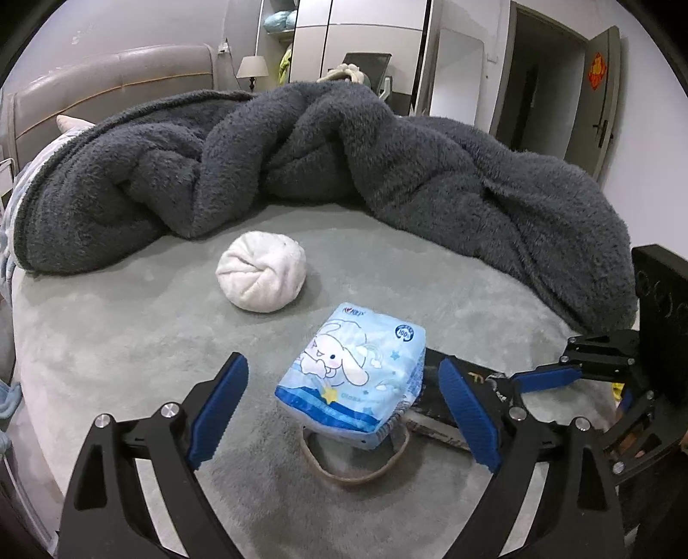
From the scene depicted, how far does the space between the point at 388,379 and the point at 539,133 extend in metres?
4.084

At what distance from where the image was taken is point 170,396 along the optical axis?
0.130 metres

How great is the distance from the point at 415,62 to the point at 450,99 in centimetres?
55.3

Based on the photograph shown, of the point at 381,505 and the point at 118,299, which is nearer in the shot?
the point at 381,505

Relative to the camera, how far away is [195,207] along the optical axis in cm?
25.0

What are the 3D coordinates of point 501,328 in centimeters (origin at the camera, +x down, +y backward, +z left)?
(4.0, -20.3, -14.3)

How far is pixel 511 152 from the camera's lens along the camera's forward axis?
0.789ft

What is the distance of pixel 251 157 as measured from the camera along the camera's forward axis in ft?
0.832

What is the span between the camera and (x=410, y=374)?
0.130 m

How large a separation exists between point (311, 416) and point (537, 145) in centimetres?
409.6

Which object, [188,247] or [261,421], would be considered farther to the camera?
[188,247]

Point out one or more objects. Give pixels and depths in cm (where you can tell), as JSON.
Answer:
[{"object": "tape ring", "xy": [357, 467]}, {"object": "blue tissue pack", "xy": [355, 379], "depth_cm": 12.8}]

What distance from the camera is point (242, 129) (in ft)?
0.775

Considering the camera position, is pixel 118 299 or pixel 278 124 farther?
pixel 278 124

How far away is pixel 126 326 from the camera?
161 millimetres

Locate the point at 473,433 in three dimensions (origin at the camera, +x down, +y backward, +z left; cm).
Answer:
(5.2, -7.3, -4.6)

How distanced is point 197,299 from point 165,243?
0.118 m

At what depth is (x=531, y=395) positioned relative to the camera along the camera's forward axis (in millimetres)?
151
